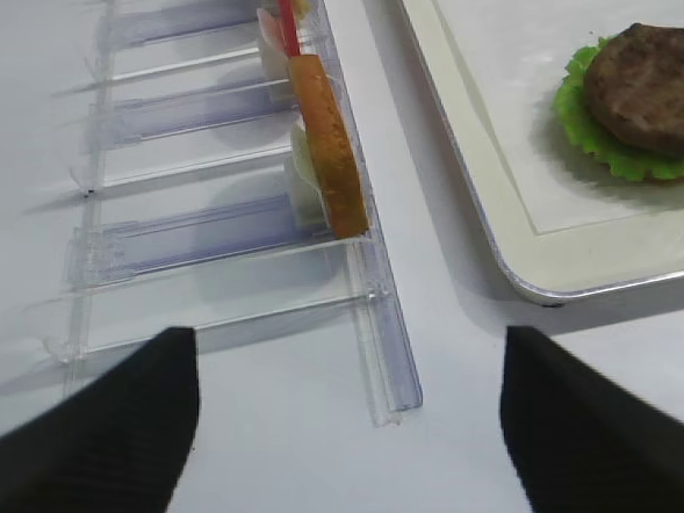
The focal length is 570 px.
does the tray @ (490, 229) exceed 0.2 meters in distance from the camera yes
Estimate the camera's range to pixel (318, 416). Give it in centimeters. 30.1 centimeters
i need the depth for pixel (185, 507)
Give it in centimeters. 28.5 centimeters
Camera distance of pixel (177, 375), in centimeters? 10.6 centimeters
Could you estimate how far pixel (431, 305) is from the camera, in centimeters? 32.7 centimeters
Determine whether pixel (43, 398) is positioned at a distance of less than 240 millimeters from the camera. no
